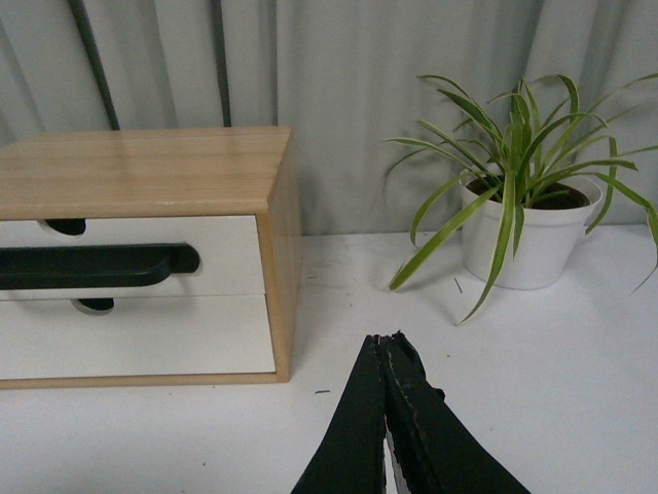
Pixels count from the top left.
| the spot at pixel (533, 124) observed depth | 56.2 cm |
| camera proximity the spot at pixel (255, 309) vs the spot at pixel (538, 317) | The spot at pixel (255, 309) |
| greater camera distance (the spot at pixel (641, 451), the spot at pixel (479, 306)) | The spot at pixel (479, 306) |
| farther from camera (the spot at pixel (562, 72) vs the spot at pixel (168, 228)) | The spot at pixel (562, 72) |
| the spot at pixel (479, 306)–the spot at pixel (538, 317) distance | 9.2 cm |
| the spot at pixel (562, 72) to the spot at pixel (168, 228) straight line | 54.9 cm |
